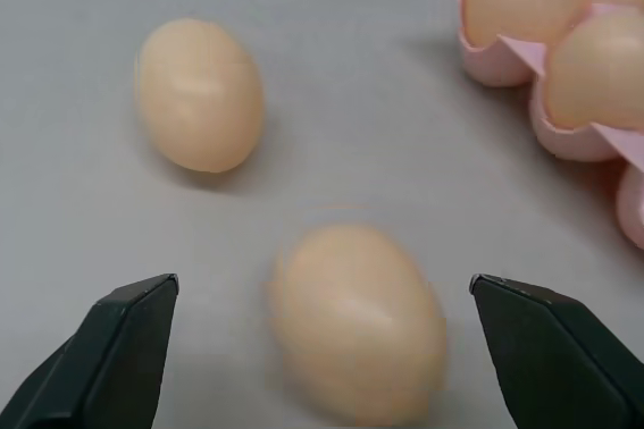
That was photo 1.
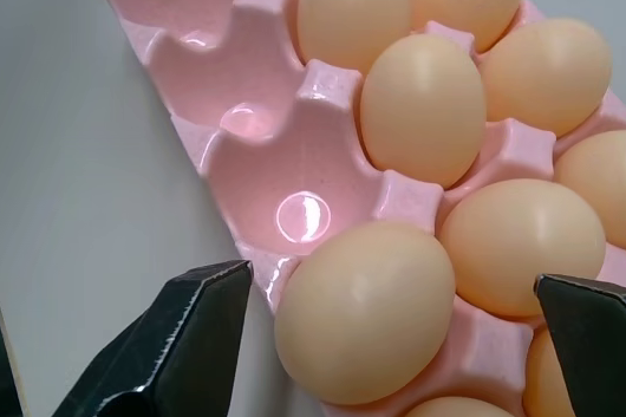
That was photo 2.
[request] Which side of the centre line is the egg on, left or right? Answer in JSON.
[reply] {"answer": "right"}
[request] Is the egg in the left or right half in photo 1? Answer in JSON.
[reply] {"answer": "left"}
